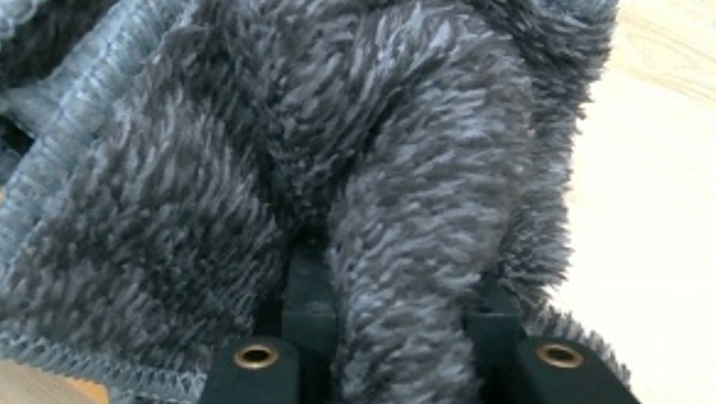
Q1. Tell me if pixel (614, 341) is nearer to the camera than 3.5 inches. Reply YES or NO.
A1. NO

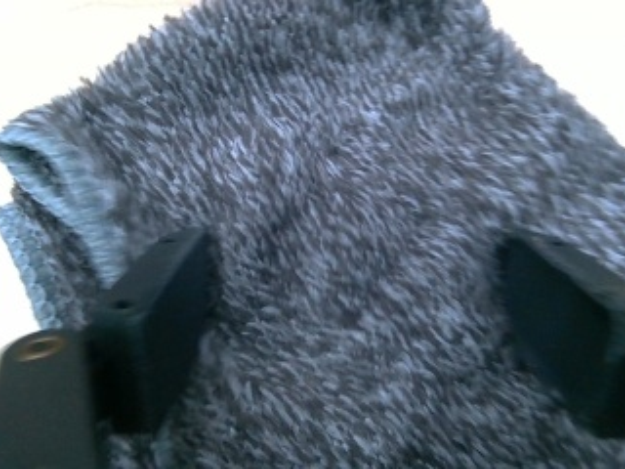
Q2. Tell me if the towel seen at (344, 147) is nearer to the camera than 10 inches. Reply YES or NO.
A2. YES

